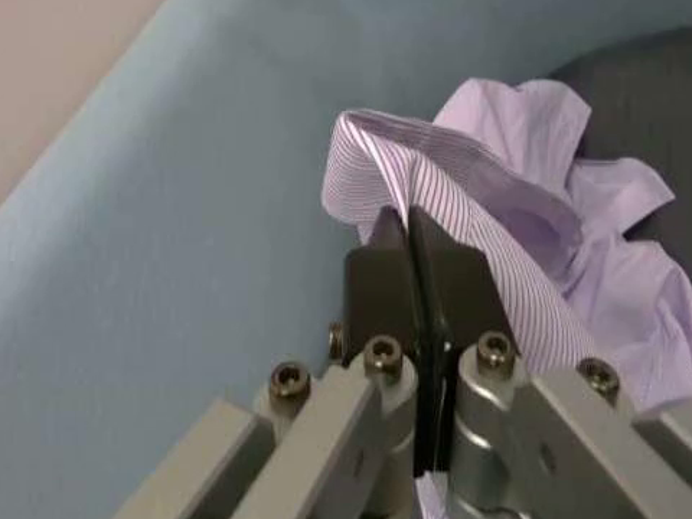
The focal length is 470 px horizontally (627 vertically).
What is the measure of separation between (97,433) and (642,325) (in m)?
0.524

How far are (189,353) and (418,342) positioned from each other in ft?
1.496

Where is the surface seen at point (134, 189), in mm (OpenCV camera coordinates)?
(-215, -54, 481)

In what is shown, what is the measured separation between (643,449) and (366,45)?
733mm

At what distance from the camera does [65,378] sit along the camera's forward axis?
0.431 metres

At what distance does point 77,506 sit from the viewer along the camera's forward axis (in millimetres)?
436

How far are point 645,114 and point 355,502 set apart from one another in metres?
0.626

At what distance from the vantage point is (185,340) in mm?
511

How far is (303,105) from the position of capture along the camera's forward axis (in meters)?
0.651

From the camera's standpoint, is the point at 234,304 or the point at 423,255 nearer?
the point at 423,255

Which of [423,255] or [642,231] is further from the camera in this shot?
[642,231]

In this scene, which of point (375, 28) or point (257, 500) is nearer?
point (257, 500)

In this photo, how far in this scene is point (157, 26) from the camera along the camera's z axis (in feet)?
1.779

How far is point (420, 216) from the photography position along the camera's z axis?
133 mm

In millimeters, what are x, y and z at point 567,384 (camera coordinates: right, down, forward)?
(37, 16, 78)

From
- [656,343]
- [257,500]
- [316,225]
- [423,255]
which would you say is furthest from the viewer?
[316,225]

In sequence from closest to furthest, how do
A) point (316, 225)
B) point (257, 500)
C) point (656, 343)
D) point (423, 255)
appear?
point (257, 500)
point (423, 255)
point (656, 343)
point (316, 225)

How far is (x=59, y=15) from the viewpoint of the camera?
0.489 m

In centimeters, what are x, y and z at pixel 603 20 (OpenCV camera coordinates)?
(34.6, -24.0, 60.8)

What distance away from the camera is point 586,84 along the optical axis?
0.620 metres

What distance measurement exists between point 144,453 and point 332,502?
1.525 ft

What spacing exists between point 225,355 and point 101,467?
0.485 feet

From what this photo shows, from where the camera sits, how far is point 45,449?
1.377 feet
